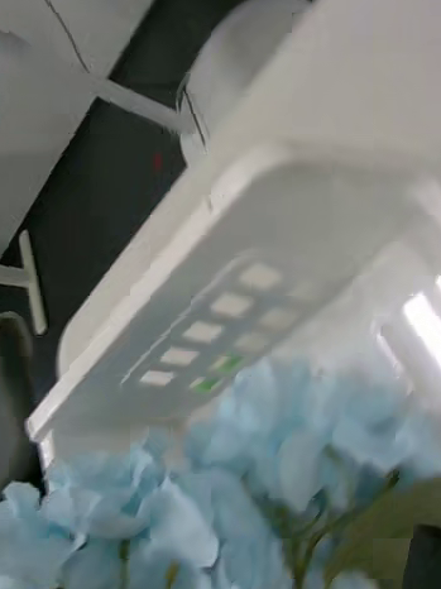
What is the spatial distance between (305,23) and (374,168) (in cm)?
19.3

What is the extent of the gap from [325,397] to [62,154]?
204.4cm

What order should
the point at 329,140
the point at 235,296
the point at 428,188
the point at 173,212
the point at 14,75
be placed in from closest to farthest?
the point at 428,188, the point at 235,296, the point at 329,140, the point at 173,212, the point at 14,75

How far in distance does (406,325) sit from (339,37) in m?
0.20

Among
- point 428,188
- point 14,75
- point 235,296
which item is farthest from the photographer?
point 14,75

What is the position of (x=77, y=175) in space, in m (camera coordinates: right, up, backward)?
(-0.591, 0.495, -2.017)

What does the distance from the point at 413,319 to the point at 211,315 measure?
4.28 inches

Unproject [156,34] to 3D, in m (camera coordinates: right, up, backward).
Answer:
(-0.229, 0.924, -1.743)

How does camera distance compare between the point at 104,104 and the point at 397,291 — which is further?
the point at 104,104

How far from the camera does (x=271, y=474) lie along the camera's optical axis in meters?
0.23

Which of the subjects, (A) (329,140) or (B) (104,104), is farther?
(B) (104,104)

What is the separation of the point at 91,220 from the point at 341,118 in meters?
1.68

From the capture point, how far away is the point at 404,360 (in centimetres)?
27.4

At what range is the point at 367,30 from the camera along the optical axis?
321 mm

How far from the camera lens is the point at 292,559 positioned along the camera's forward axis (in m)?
0.24

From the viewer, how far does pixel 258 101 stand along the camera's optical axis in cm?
38.3

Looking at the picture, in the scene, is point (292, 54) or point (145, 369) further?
point (292, 54)

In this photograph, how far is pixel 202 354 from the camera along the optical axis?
0.30 metres

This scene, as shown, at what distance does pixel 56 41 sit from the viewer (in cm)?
164.4

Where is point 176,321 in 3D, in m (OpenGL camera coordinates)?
(-0.024, -0.015, -0.270)

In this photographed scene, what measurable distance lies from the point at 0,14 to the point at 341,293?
1.67 meters

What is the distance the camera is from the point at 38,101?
1.78 metres

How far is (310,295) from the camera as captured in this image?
11.47 inches
